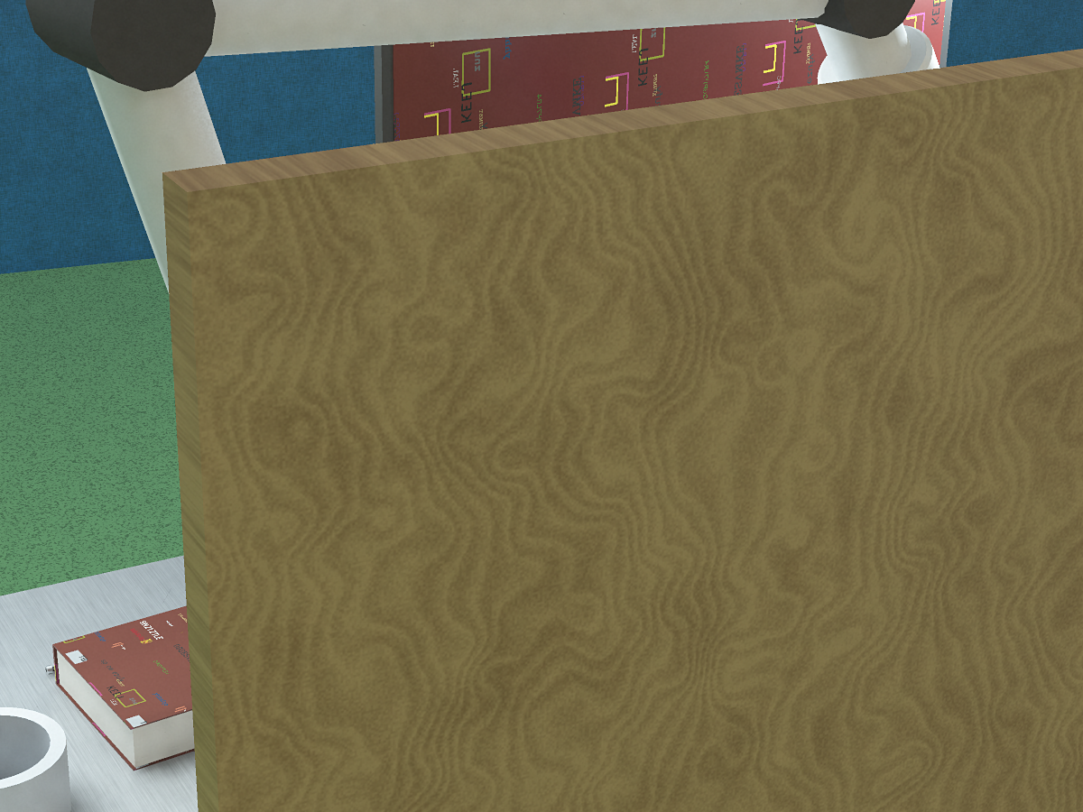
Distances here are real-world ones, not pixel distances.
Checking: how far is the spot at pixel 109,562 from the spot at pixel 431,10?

About 7.8 feet

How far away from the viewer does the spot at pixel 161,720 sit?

About 4.5 feet

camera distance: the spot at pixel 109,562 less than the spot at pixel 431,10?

Nope

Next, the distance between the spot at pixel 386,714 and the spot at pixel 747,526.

About 0.5 feet

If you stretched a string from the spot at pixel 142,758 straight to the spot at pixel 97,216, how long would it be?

About 10.9 feet

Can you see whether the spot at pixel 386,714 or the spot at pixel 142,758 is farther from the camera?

The spot at pixel 142,758

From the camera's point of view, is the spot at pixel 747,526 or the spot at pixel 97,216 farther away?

The spot at pixel 97,216

